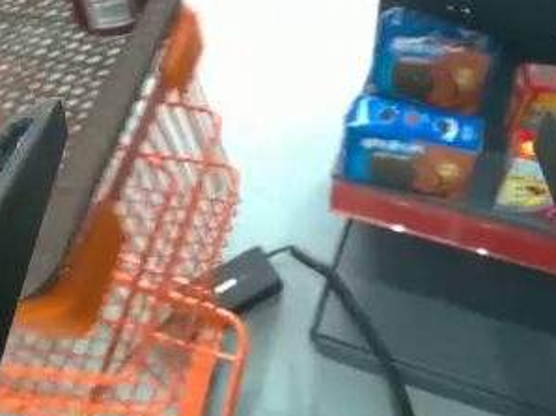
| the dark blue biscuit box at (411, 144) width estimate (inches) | 5 |
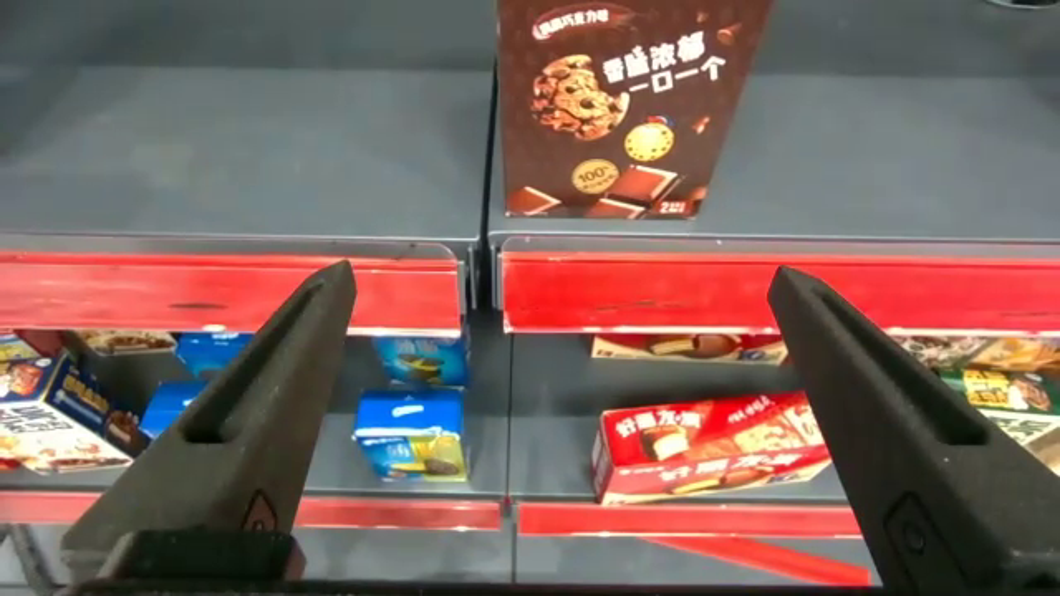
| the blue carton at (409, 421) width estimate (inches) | 4 |
